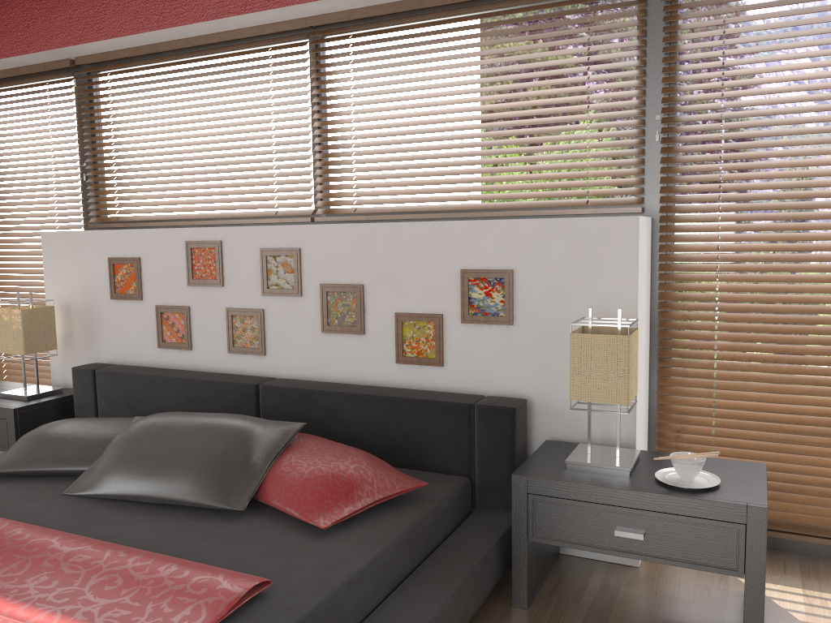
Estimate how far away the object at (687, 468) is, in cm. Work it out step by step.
Edges: (670, 461), (705, 461)
True size: about 10.1 cm
Size in the image = 705 - 670 = 35 px
Focal length: about 720 px
Depth = focal length * true size / size in the image = 720 * 10.1 / 35 = 207.8 cm
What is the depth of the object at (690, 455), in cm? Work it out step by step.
Edges: (654, 457), (719, 454)
True size: about 19.1 cm
Size in the image = sqrt((719 - 654)^2 + (457 - 454)^2) = 65 px
Depth = focal length * true size / size in the image = 720 * 19.1 / 65 = 211.6 cm
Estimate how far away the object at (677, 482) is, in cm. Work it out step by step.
Edges: (654, 476), (720, 482)
True size: about 19.2 cm
Size in the image = sqrt((720 - 654)^2 + (482 - 476)^2) = 66 px
Depth = focal length * true size / size in the image = 720 * 19.2 / 66 = 209.5 cm
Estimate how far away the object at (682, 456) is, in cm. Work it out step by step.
Edges: (653, 458), (719, 453)
True size: about 19.1 cm
Size in the image = sqrt((719 - 653)^2 + (458 - 453)^2) = 66 px
Depth = focal length * true size / size in the image = 720 * 19.1 / 66 = 208.4 cm
